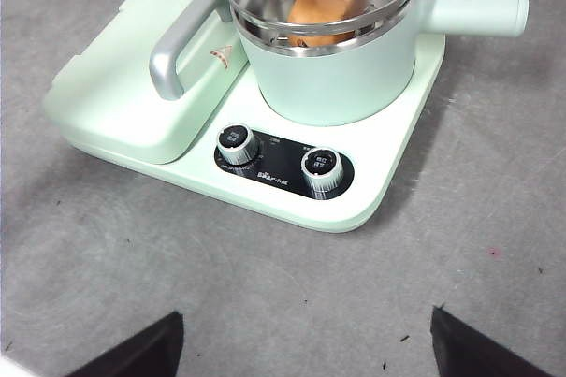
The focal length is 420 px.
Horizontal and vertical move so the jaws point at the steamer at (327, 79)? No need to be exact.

2 cm right and 6 cm up to line up with the steamer at (327, 79).

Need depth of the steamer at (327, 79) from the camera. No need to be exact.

The depth is 33 cm.

